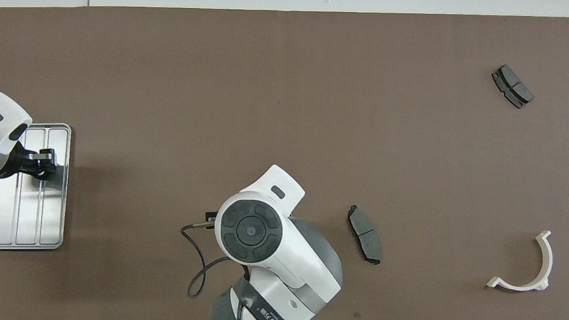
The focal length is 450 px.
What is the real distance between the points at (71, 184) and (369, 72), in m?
0.623
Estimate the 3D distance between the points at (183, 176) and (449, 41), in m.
0.603
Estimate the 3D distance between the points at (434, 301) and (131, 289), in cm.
56.8
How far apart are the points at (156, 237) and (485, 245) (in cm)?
62.3
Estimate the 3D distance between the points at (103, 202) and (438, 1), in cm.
78.6
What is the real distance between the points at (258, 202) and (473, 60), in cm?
64.8
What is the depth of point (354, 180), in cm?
88.3
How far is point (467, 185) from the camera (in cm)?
88.7
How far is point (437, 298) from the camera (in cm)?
85.4
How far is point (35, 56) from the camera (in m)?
0.916
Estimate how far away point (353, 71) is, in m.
0.915
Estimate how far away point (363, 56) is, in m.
0.923
